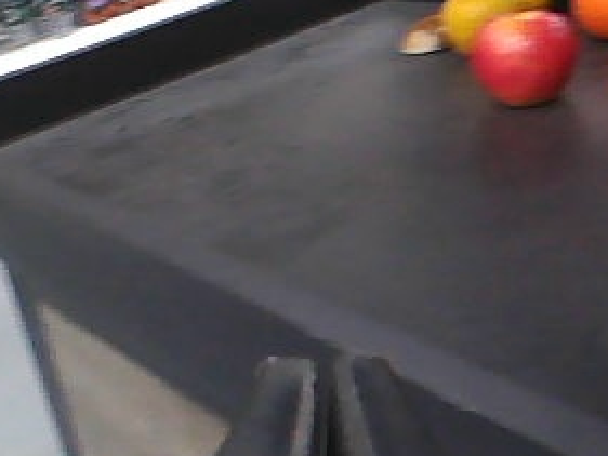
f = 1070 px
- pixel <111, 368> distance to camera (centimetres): 106.7
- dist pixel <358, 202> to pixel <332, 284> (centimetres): 13.5
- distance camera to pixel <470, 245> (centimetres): 76.9
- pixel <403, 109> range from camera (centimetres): 106.3
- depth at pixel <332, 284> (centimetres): 75.8
